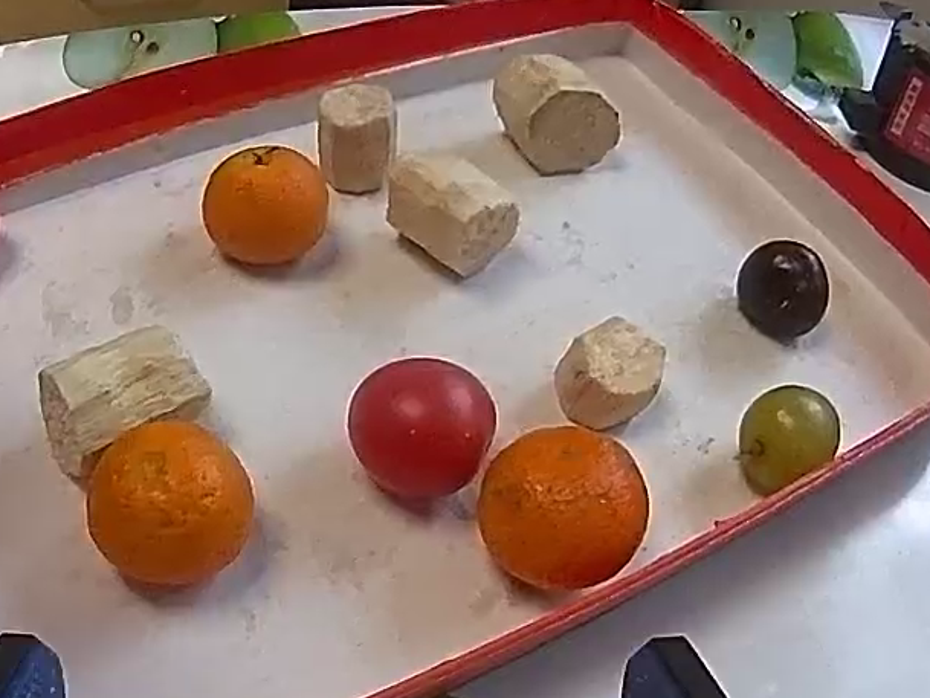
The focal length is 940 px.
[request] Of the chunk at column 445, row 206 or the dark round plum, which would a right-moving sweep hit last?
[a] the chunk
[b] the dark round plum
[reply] b
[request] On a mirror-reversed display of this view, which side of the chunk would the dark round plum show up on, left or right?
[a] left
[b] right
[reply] a
